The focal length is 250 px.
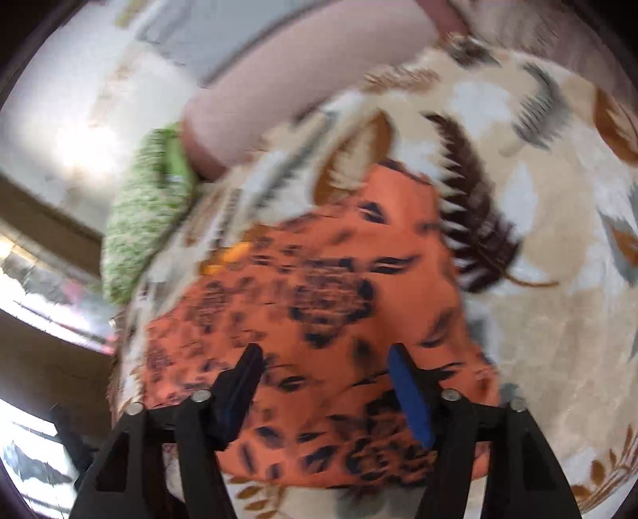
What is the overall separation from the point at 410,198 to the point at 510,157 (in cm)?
11.8

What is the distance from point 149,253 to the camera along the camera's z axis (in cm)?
57.1

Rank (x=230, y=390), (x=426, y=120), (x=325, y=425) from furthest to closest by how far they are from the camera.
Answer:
(x=426, y=120) → (x=325, y=425) → (x=230, y=390)

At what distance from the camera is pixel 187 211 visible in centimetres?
54.9

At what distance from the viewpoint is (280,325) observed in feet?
0.665

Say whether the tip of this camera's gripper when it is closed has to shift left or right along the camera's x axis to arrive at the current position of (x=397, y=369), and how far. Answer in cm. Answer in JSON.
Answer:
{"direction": "right", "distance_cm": 3.2}

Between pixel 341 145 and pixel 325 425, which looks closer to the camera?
pixel 325 425

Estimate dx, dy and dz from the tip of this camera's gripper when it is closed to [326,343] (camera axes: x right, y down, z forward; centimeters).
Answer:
(0.1, 0.8, 4.4)

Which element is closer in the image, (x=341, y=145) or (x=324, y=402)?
(x=324, y=402)

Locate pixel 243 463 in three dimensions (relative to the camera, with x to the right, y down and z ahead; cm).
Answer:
(-7.1, 16.2, 16.5)

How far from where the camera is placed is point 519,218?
0.142 m

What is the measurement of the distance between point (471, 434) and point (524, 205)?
0.594 ft

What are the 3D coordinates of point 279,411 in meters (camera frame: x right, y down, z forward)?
(-0.033, 0.097, 0.162)

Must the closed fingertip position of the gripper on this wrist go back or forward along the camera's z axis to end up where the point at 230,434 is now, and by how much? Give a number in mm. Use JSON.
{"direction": "back", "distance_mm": 62}

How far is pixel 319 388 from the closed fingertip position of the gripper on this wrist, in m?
0.045

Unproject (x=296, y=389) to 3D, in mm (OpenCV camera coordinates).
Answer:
(-19, 78, 164)

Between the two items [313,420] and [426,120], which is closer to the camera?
[313,420]

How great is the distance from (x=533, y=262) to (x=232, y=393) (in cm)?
19.4

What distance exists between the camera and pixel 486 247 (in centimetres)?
15.4

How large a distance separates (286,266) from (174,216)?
0.477 m

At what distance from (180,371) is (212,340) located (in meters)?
0.076

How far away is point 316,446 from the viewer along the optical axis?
0.138 meters

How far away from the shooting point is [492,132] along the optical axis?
0.585 ft

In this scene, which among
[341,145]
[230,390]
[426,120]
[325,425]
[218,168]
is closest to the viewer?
[230,390]

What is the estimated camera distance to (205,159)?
1.759 feet

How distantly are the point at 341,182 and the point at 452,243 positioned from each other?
0.518ft

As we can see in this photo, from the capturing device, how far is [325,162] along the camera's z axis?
0.310 meters
